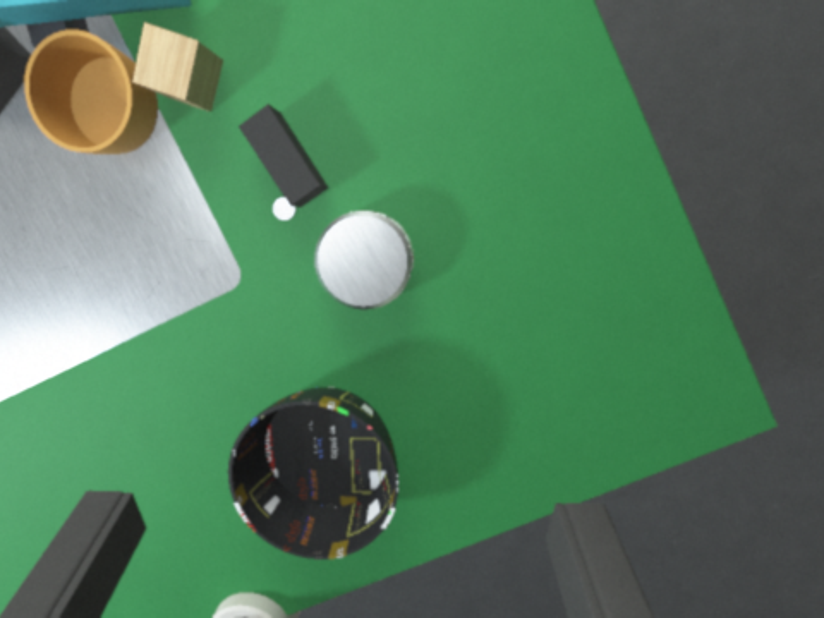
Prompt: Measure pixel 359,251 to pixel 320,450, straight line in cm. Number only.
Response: 20.8

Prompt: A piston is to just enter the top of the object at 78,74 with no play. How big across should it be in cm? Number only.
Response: 8.7

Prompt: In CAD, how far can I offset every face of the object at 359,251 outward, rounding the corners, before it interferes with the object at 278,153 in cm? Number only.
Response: 3.0

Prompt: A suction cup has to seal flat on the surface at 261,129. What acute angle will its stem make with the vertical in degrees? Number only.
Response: 0

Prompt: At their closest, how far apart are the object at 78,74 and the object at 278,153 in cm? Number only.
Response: 8.7

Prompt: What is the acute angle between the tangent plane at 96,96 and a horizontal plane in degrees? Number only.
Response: 0

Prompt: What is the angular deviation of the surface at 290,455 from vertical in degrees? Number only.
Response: 90

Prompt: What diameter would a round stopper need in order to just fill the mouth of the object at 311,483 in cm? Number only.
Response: 14.6

